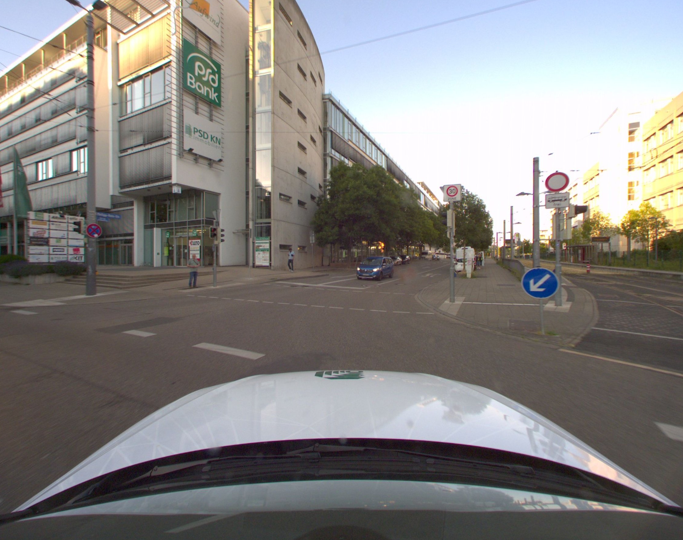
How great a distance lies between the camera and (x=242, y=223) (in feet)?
91.2

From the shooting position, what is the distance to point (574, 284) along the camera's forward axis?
16.8 meters

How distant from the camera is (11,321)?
25.4ft

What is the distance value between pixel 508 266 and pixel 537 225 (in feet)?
64.1

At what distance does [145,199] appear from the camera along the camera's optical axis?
28187 mm

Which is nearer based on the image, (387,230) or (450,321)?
(450,321)

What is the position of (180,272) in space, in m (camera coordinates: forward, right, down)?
(19.31, -10.69, 0.14)

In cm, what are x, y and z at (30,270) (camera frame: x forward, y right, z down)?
(1620, -1746, 0)

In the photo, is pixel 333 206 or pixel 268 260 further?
pixel 333 206

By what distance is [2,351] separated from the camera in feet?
16.7

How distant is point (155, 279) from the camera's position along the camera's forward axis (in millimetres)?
16582

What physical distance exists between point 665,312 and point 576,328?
447 cm

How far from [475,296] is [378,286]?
21.3ft

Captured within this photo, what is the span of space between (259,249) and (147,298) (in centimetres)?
1304

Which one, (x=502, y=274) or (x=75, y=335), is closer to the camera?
(x=75, y=335)

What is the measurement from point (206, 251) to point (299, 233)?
904cm

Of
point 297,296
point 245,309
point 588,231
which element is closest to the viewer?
point 245,309

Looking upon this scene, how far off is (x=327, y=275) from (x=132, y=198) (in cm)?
1992

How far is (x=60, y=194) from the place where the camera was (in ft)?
103

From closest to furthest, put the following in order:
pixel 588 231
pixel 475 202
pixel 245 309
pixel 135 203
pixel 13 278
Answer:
pixel 245 309 → pixel 13 278 → pixel 475 202 → pixel 135 203 → pixel 588 231

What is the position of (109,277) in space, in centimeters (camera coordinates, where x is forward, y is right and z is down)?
(1671, -1338, 40)

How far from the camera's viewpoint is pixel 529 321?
7.33m

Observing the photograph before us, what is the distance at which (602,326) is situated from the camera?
21.8 feet
